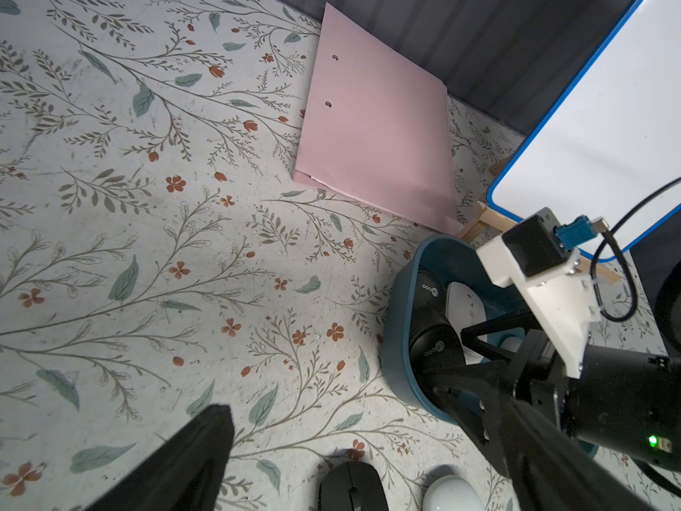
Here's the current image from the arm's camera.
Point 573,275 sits 18 cm from the camera.
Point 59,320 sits 21 cm from the camera.
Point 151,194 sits 27 cm from the camera.
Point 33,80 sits 27 cm from the camera.
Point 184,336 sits 24 cm from the camera.
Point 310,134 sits 33 cm from the camera.
